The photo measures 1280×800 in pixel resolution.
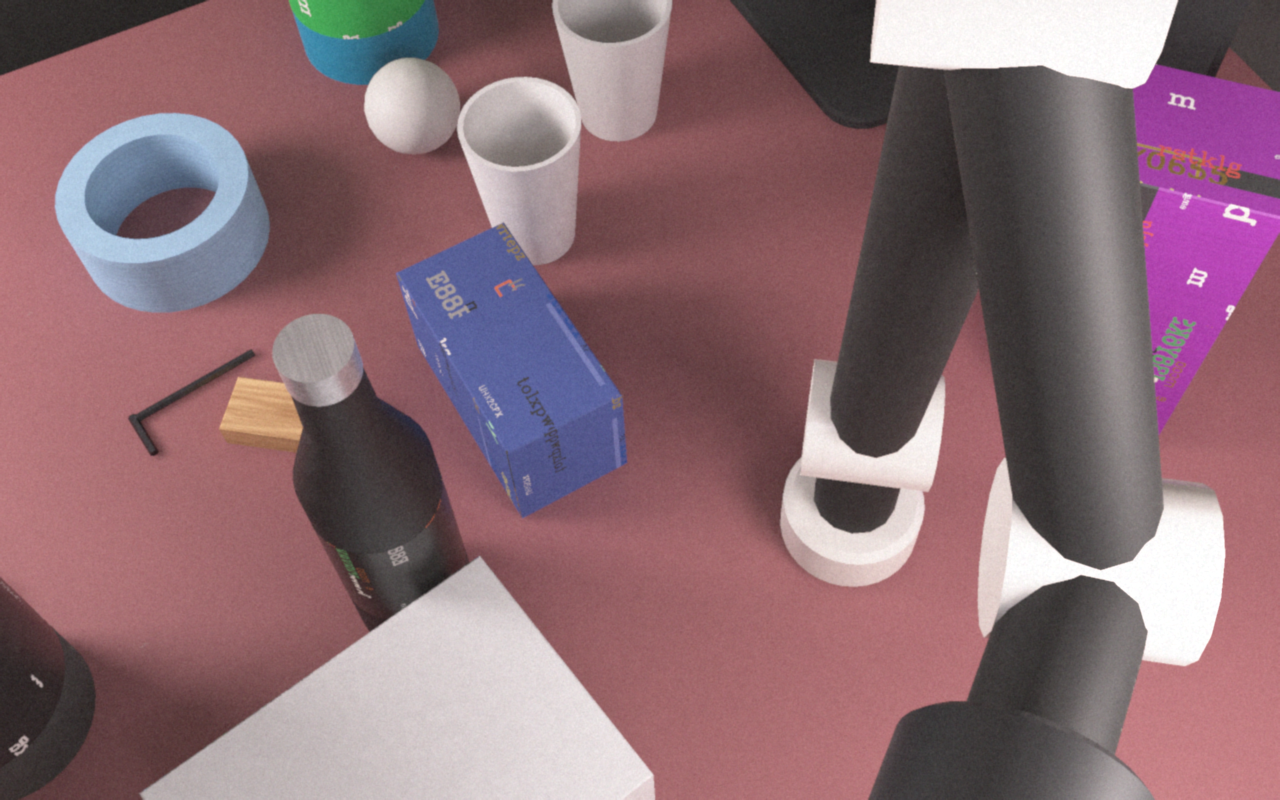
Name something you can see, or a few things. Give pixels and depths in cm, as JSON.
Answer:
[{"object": "box", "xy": [515, 368], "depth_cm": 69.6}, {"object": "hex key", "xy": [179, 395], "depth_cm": 77.3}]

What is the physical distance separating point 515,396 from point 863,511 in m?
0.177

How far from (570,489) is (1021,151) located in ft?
1.486

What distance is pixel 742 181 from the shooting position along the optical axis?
843 mm

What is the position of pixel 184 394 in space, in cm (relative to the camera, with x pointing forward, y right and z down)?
(77.4, -25.2, -0.3)

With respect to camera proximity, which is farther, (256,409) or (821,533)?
(256,409)

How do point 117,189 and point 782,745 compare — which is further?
point 117,189

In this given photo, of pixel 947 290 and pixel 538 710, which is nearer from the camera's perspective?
pixel 947 290

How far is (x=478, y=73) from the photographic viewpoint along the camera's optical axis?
0.894 meters

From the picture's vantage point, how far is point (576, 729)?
1.958 feet

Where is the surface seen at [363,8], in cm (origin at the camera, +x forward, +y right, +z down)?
(83.8, -16.5, -23.4)

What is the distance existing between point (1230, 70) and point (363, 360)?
56.3 centimetres

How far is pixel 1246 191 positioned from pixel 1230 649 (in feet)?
0.772

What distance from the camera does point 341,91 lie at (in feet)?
2.920

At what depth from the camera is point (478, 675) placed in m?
0.610

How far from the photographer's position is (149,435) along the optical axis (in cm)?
76.5

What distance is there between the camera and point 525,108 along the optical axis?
77.6cm

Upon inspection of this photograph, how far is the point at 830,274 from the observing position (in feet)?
2.647
